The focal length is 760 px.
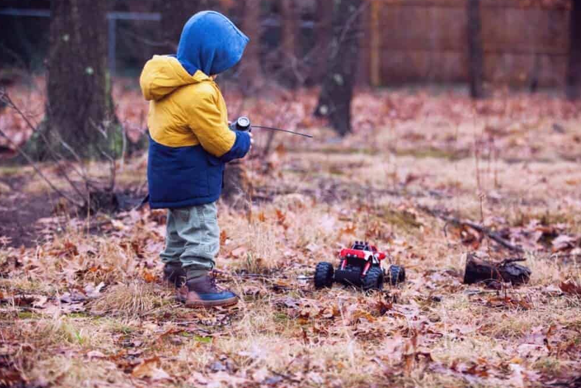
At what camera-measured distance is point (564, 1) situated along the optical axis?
22.1m

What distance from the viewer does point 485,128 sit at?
12725 mm

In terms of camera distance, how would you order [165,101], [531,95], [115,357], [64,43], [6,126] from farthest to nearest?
[531,95] → [6,126] → [64,43] → [165,101] → [115,357]

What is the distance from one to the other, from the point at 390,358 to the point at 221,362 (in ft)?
2.82

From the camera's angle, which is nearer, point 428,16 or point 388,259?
point 388,259

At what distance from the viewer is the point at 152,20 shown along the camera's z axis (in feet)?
71.0

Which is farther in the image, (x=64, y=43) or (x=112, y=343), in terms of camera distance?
(x=64, y=43)

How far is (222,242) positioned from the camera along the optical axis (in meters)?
5.97

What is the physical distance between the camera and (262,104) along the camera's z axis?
13858 mm

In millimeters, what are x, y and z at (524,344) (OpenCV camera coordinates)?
(1293, 830, 4187)

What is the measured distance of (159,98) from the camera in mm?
4631

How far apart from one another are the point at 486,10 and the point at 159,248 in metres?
20.8

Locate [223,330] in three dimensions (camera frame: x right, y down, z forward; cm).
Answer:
(-38, 78, 435)

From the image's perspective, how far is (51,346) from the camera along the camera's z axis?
12.7ft

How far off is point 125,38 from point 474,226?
17.1 metres

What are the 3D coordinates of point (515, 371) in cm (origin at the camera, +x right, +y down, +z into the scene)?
(112, 88, 378)

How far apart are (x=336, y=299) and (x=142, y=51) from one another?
58.6 ft

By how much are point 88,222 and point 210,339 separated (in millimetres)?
2523

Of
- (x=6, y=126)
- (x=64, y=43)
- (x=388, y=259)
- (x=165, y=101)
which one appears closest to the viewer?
(x=165, y=101)

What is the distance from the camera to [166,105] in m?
4.61

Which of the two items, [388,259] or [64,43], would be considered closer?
[388,259]

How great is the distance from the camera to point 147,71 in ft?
15.1

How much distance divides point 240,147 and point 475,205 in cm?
385
